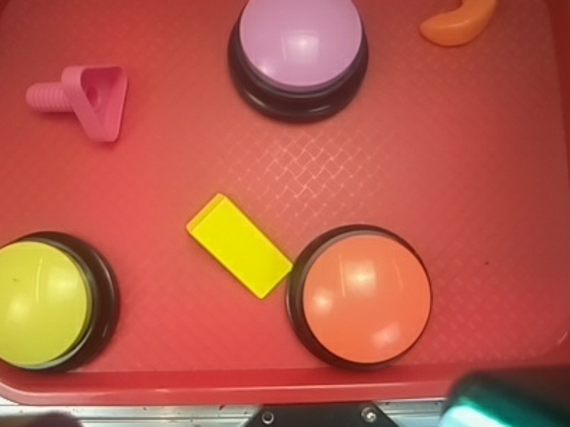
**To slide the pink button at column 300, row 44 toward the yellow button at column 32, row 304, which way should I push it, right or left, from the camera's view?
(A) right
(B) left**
B

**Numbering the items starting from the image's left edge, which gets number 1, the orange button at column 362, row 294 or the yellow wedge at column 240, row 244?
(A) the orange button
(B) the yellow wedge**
B

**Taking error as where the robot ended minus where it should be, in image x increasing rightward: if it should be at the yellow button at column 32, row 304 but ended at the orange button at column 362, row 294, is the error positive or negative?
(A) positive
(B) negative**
A

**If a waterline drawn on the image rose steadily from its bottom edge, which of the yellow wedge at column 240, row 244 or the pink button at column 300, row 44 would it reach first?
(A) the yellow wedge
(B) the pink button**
A

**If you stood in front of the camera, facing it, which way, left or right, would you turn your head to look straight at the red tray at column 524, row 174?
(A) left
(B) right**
A

